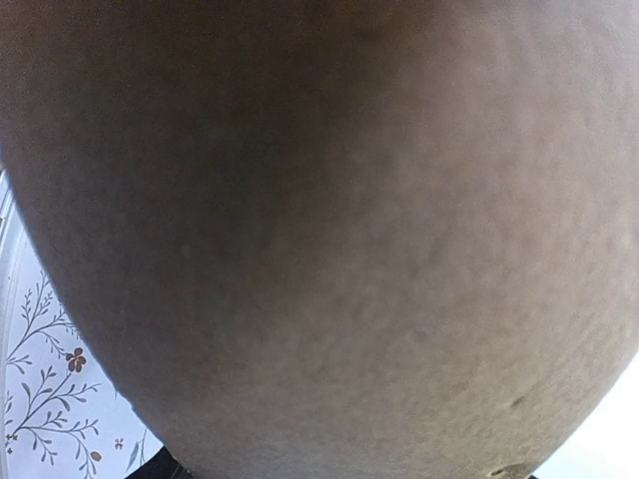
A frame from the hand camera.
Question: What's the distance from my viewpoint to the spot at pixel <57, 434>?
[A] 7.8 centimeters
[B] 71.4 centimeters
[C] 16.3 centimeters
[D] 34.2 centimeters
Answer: [C]

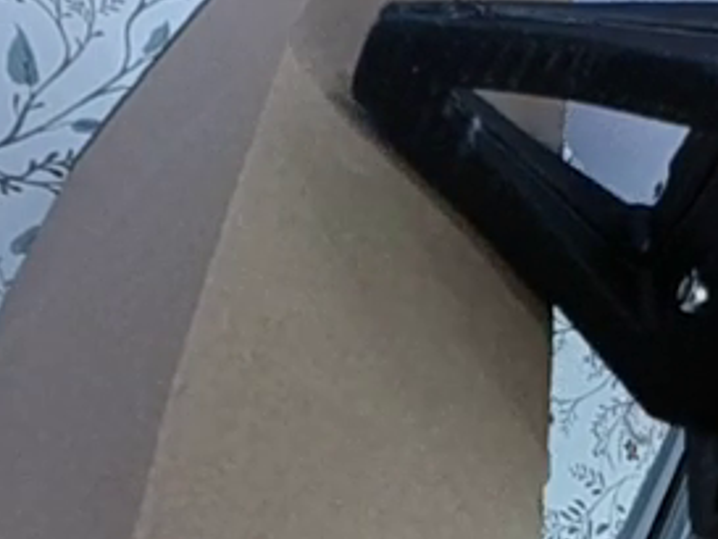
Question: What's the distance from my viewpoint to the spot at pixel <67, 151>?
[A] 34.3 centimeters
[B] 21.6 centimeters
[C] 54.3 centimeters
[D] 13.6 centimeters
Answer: [A]

